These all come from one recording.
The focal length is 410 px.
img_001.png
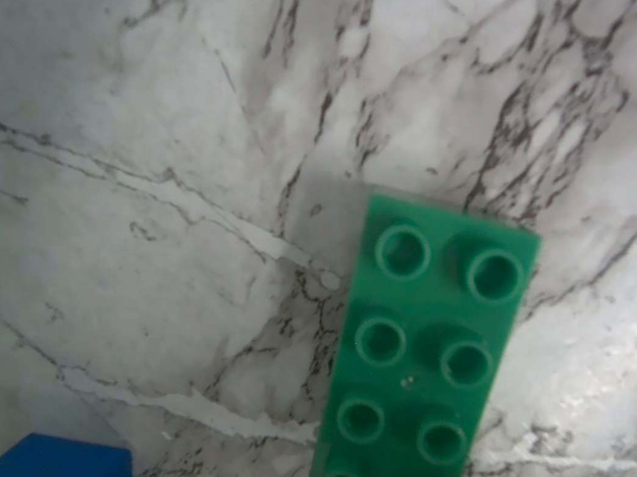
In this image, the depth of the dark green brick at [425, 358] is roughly 75 mm.
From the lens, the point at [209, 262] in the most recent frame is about 97 mm away.
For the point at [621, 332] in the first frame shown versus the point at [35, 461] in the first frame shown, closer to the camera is the point at [621, 332] in the first frame shown.
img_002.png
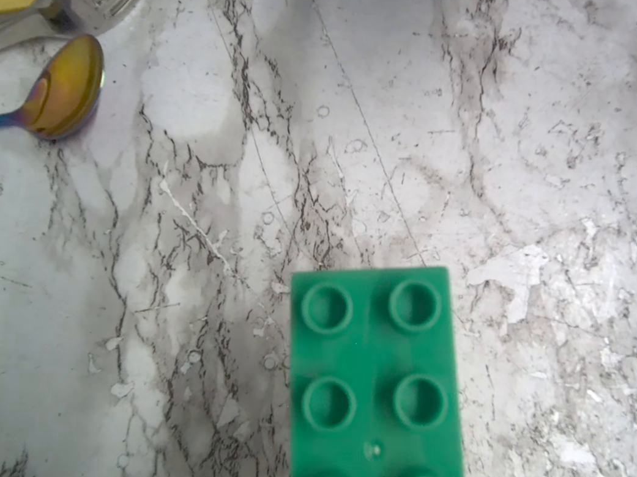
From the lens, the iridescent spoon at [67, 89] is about 185 mm away.
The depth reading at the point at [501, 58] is 190 mm.
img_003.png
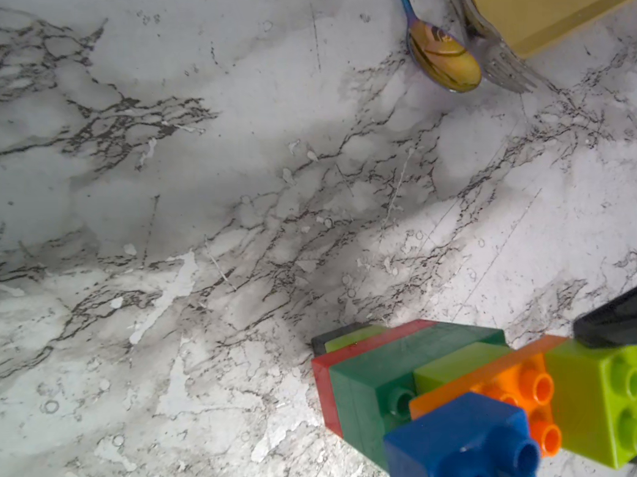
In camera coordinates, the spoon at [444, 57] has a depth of 254 mm.
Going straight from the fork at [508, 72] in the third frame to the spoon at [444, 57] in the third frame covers 65 mm.
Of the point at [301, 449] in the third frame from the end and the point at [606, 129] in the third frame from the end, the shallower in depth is the point at [606, 129] in the third frame from the end.
